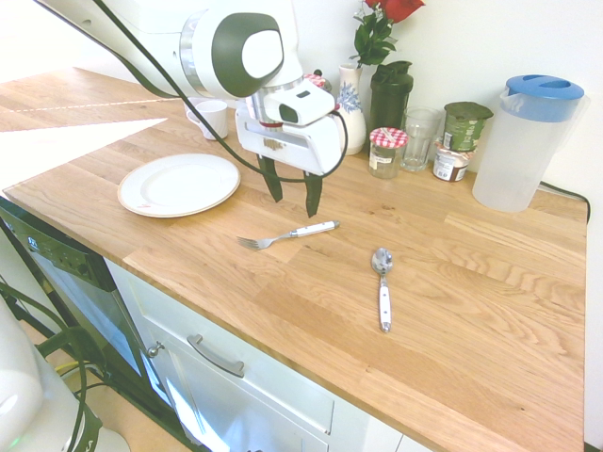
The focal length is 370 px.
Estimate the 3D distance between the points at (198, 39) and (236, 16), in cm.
4.6
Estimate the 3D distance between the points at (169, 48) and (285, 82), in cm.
14.7
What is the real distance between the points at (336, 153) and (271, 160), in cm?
14.6
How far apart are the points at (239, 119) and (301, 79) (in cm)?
13.9
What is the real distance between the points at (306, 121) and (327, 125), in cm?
3.5
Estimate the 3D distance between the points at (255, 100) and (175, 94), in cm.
10.2
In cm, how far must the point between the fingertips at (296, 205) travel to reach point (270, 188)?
5.4
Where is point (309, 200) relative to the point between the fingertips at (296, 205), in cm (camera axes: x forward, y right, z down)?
-5.6, 2.2, -0.6
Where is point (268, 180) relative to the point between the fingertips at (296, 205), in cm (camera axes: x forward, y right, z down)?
0.0, -4.9, -4.4
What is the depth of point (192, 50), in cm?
38.9
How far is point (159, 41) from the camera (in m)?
0.409
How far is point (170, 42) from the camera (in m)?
0.402
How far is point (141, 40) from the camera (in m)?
0.415
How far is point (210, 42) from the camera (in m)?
0.376
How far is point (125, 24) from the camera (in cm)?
39.4
